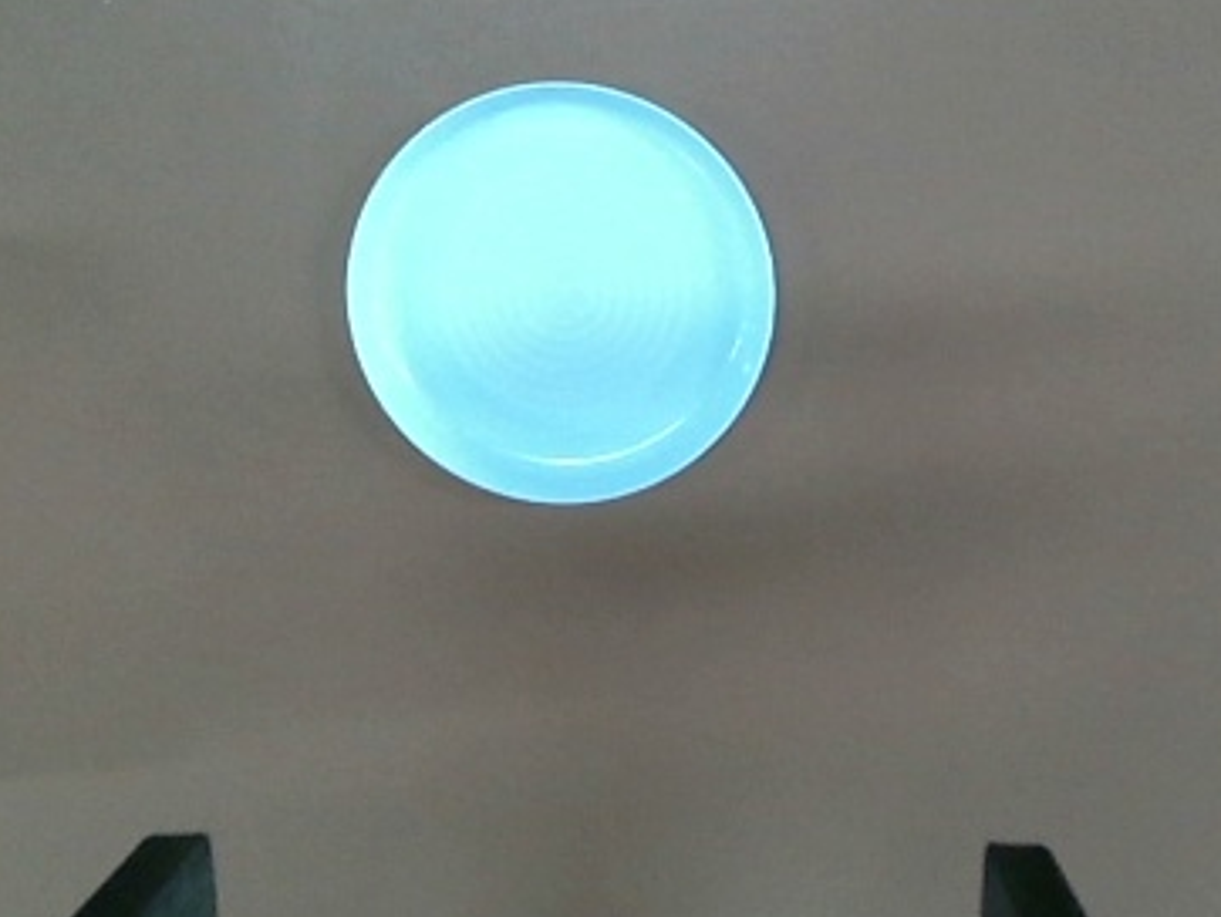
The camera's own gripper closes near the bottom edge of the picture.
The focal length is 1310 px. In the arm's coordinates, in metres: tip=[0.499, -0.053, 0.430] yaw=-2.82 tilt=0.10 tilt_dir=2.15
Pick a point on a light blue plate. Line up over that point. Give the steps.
Light blue plate: pixel (561, 268)
Where the gripper would land: (640, 330)
Offset right in the picture ≈ -0.034 m
Offset up in the picture ≈ 0.028 m
Picture right, in the arm's axes = (cos(yaw), sin(yaw)) = (cos(-2.82), sin(-2.82)) = (-0.949, -0.316)
Picture up, in the arm's axes = (-sin(yaw), cos(yaw)) = (0.316, -0.949)
Move = offset right × picture right + offset up × picture up = -0.034 × (-0.949, -0.316) + 0.028 × (0.316, -0.949) = (0.041, -0.016) m
Goal = tip + move = (0.499, -0.053) + (0.041, -0.016) = (0.540, -0.069) m
Length of the move = √(0.041² + (-0.016)²) = 0.044 m
Lined up before moving (within 0.02 m)? 0.044 ≥ 0.02, so no
